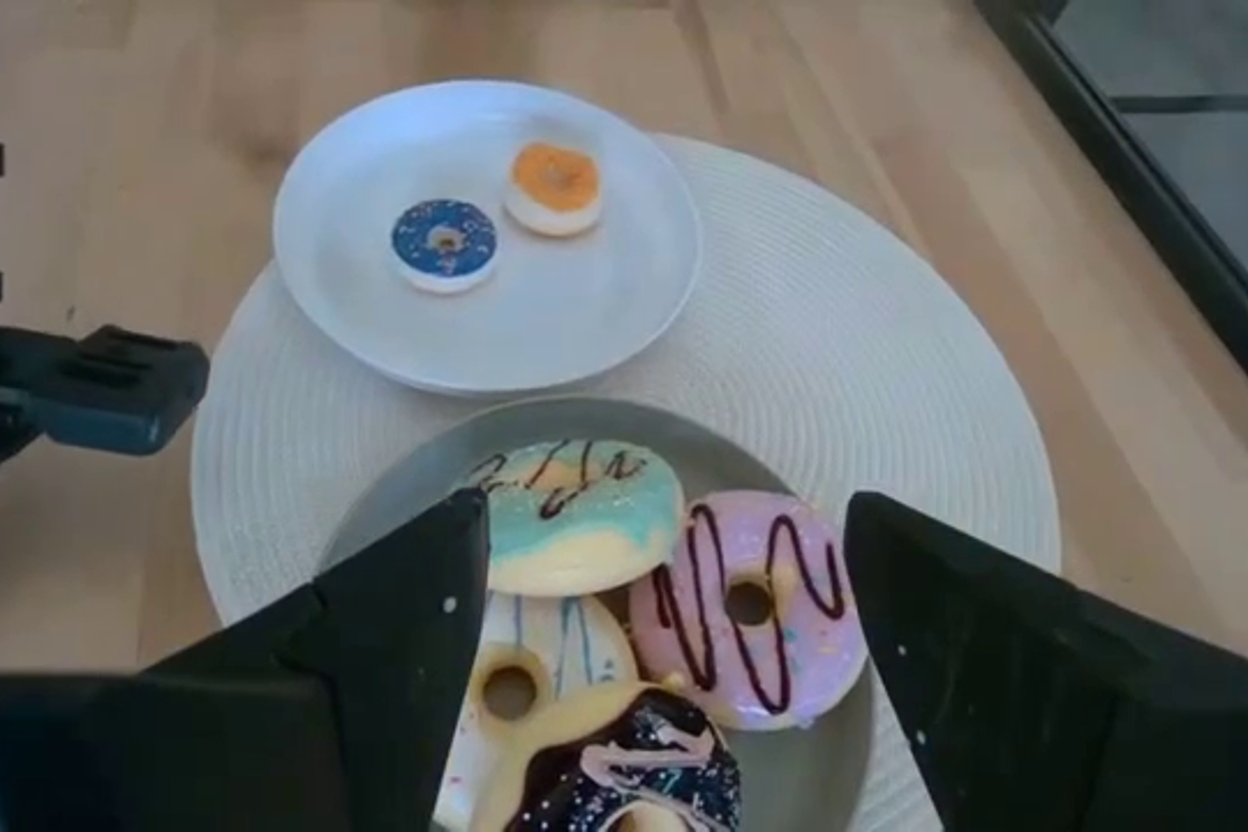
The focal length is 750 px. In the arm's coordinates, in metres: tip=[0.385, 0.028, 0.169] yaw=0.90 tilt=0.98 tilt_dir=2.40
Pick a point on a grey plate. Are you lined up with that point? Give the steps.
Grey plate: at (396, 491)
Spot straight below the gripper: (595, 717)
Offset right in the picture ≈ -0.068 m
Offset up in the picture ≈ 0.086 m
Picture right, in the arm's axes = (cos(yaw), sin(yaw)) = (cos(0.90), sin(0.90)) = (0.622, 0.783)
Picture up, in the arm's axes = (-sin(yaw), cos(yaw)) = (-0.783, 0.622)
Move = offset right · picture right + offset up · picture up = -0.068 · (0.622, 0.783) + 0.086 · (-0.783, 0.622) = (-0.110, 0.000) m
New position = tip + move = (0.385, 0.028) + (-0.110, 0.000) = (0.275, 0.028) m
Distance to move = √((-0.110)² + 0.000²) = 0.110 m
Lined up (within 0.02 m)? 0.110 ≥ 0.02, so no
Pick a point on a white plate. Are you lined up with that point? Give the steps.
White plate: at (622, 278)
Spot straight below the gripper: (595, 717)
Offset right in the picture ≈ 0.017 m
Offset up in the picture ≈ 0.212 m
Picture right, in the arm's axes = (cos(yaw), sin(yaw)) = (cos(0.90), sin(0.90)) = (0.622, 0.783)
Picture up, in the arm's axes = (-sin(yaw), cos(yaw)) = (-0.783, 0.622)
Move = offset right · picture right + offset up · picture up = 0.017 · (0.622, 0.783) + 0.212 · (-0.783, 0.622) = (-0.155, 0.145) m
New position = tip + move = (0.385, 0.028) + (-0.155, 0.145) = (0.230, 0.173) m
Distance to move = √((-0.155)² + 0.145²) = 0.212 m
Lined up (within 0.02 m)? 0.212 ≥ 0.02, so no
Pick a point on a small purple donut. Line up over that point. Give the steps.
Small purple donut: at (442, 239)
Spot straight below the gripper: (595, 717)
Offset right in the picture ≈ -0.066 m
Offset up in the picture ≈ 0.215 m
Picture right, in the arm's axes = (cos(yaw), sin(yaw)) = (cos(0.90), sin(0.90)) = (0.622, 0.783)
Picture up, in the arm's axes = (-sin(yaw), cos(yaw)) = (-0.783, 0.622)
Move = offset right · picture right + offset up · picture up = -0.066 · (0.622, 0.783) + 0.215 · (-0.783, 0.622) = (-0.209, 0.082) m
New position = tip + move = (0.385, 0.028) + (-0.209, 0.082) = (0.176, 0.110) m
Distance to move = √((-0.209)² + 0.082²) = 0.225 m
Lined up before the move (within 0.02 m)? 0.225 ≥ 0.02, so no
